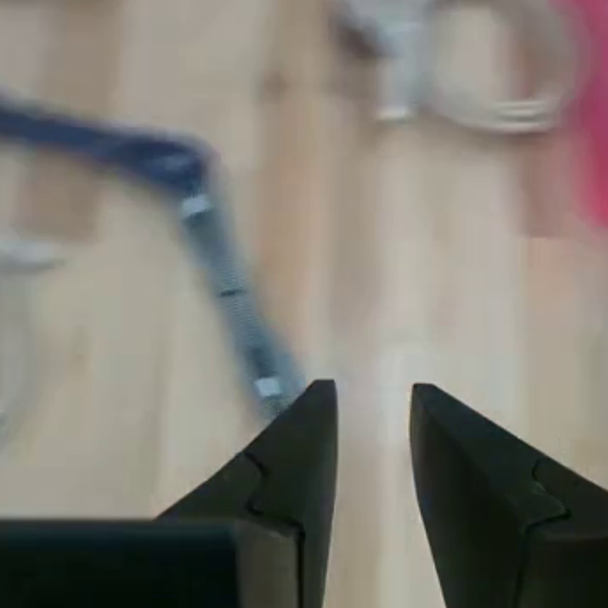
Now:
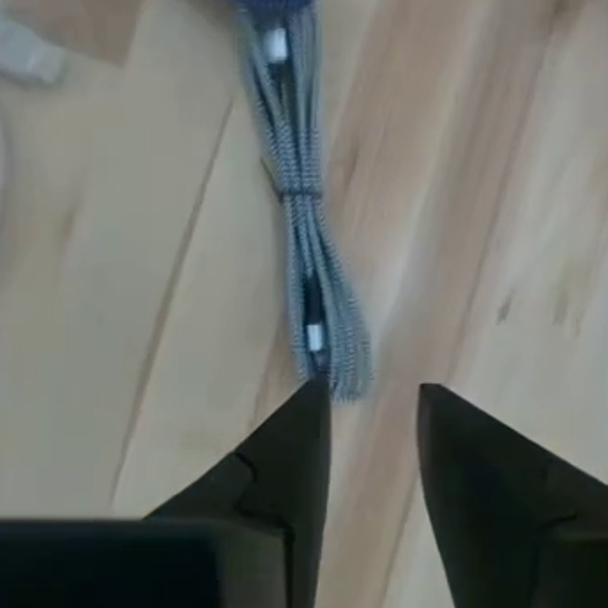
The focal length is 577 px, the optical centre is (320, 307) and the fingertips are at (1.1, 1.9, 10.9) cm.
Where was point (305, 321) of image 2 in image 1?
[261, 375]
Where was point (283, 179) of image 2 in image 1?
[220, 287]
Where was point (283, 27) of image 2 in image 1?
[194, 193]
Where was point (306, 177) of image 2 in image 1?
[235, 282]
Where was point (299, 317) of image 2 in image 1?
[255, 373]
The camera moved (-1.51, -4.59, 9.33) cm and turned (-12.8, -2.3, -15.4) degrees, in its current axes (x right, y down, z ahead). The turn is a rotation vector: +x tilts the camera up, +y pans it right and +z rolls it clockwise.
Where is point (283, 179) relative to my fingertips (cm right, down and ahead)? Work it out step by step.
In image 1: (220, 287)
Lens distortion: small
With the camera's turn undone = (220, 287) rotated by (12.8, 2.3, 15.4) degrees = (267, 133)
Parallax in y = 133 - 179 = -46 px
Pixels from centre = 133 - 307 = -174 px
Depth = (focal length · move down - pixels from centre · move ahead) / parallax = (577 · (-4.59) - (-174) · 9.33) / (-46) = (-2648.43 - (-1623.42)) / (-46) = -1025.01 / (-46) = 22.3 cm
Right of the camera = (x - centre x) · depth / focal length = (283 - 320) · 22.3 / 577 = -1.4 cm
Down from the camera = (y - centre y) · depth / focal length = (179 - 307) · 22.3 / 577 = -4.9 cm
Offset = (right, down, depth) - fingertips = (-1.4, -4.9, 22.3) - (1.1, 1.9, 10.9) = (-2.5, -6.8, 11.4) cm
If I closed now, would that point be between the fingertips? no
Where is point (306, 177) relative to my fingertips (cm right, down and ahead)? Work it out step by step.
In image 1: (235, 282)
Lens distortion: small
With the camera's turn undone = (235, 282) rotated by (12.8, 2.3, 15.4) degrees = (283, 132)
Parallax in y = 132 - 177 = -45 px
Pixels from centre = 132 - 307 = -175 px
Depth = (focal length · move down - pixels from centre · move ahead) / parallax = (577 · (-4.59) - (-175) · 9.33) / (-45) = (-2648.43 - (-1632.75)) / (-45) = -1015.68 / (-45) = 22.6 cm
Right of the camera = (x - centre x) · depth / focal length = (306 - 320) · 22.6 / 577 = -0.5 cm
Down from the camera = (y - centre y) · depth / focal length = (177 - 307) · 22.6 / 577 = -5.1 cm
Offset = (right, down, depth) - fingertips = (-0.5, -5.1, 22.6) - (1.1, 1.9, 10.9) = (-1.6, -7.0, 11.7) cm
If I closed now, would that point be between the fingertips? no
